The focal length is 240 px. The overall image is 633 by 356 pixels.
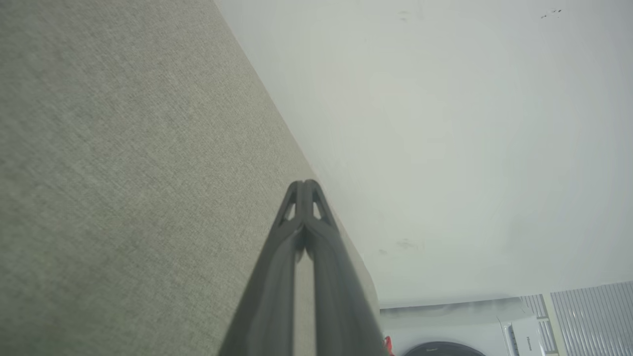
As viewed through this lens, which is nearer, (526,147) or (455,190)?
(526,147)

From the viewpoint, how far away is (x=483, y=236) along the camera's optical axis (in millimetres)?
837

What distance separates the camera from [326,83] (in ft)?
1.813

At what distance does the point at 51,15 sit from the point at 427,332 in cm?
139.4

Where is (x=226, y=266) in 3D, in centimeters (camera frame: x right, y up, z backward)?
(-7.2, -7.9, -19.8)

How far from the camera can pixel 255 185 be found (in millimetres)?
265

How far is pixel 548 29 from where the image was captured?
45.7 cm

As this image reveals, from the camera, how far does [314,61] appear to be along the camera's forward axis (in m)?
0.526

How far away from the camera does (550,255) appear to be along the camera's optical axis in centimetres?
86.3

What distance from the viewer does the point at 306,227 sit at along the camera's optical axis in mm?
79

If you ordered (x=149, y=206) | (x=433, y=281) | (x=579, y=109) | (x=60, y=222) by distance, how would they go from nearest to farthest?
(x=60, y=222)
(x=149, y=206)
(x=579, y=109)
(x=433, y=281)

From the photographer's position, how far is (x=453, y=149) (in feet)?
2.088

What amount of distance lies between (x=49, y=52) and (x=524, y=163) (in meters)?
0.892

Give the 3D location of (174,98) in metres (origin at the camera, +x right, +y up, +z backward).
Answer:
(-0.116, 0.059, -0.198)

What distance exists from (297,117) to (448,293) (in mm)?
1052

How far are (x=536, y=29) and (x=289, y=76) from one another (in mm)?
511

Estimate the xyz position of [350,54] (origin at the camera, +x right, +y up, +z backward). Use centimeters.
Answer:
(7.5, 24.4, -51.2)

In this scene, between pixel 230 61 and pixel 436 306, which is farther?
pixel 436 306

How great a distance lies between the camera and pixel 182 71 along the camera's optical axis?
0.216m

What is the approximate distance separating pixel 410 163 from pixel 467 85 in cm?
23.1

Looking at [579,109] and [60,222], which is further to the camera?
[579,109]

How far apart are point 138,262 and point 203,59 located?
0.202m

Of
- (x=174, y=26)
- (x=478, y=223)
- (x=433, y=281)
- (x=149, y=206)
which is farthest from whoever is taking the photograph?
(x=433, y=281)
